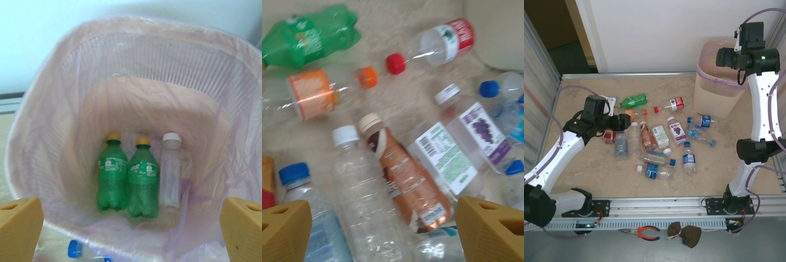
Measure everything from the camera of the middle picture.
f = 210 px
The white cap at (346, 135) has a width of 1.9cm.
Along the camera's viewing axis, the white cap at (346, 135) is 25.6cm out.
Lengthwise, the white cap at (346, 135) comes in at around 3.1cm.
